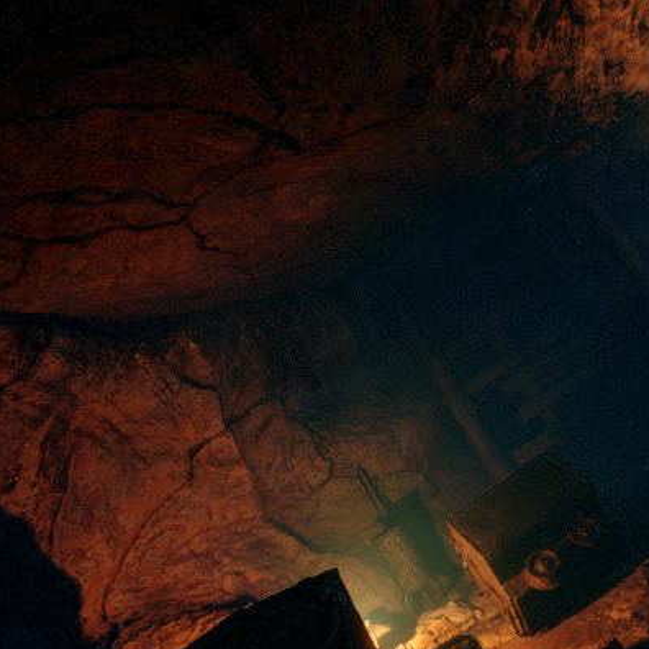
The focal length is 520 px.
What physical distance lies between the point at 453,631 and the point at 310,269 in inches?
208

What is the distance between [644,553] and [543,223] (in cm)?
567

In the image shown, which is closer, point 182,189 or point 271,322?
point 182,189

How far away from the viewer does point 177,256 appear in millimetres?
5704

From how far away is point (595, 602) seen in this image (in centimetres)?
487

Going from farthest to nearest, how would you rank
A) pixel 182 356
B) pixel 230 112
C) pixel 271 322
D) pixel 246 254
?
pixel 271 322, pixel 182 356, pixel 246 254, pixel 230 112

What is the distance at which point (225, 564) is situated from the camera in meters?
7.61

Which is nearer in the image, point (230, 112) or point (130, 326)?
point (230, 112)

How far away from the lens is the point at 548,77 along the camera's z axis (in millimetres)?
4651

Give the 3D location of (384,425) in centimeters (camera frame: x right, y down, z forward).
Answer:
(106, 175, 908)

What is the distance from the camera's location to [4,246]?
4320 mm

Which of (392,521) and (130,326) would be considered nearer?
(130,326)

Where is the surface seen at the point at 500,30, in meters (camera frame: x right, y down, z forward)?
(1.33, -2.21, 3.76)

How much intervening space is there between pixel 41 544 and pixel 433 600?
5299mm

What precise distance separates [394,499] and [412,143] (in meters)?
6.32

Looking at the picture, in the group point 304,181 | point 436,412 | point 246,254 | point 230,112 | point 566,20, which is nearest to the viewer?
point 230,112

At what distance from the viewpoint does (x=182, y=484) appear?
7.61m

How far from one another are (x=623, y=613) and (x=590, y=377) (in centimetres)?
410

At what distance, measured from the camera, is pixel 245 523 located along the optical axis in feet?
26.9

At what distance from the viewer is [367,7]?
10.4ft

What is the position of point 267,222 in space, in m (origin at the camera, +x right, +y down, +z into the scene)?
(-0.59, -1.11, 5.80)

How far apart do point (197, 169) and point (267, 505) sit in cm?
596

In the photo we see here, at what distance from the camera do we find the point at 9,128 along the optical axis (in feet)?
10.1
